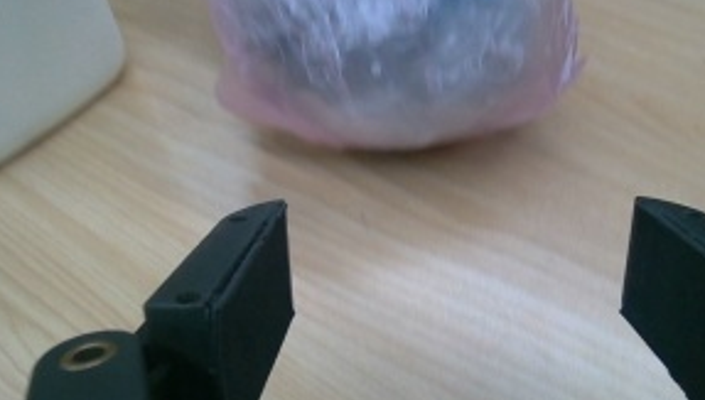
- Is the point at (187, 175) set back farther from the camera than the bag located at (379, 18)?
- Yes.
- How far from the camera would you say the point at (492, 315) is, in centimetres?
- 19.5 cm.
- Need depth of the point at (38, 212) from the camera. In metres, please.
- 0.232 m.
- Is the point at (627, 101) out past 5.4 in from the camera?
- Yes.
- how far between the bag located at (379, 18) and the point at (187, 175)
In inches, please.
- 4.4 in.
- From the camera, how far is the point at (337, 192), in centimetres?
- 23.1 cm.
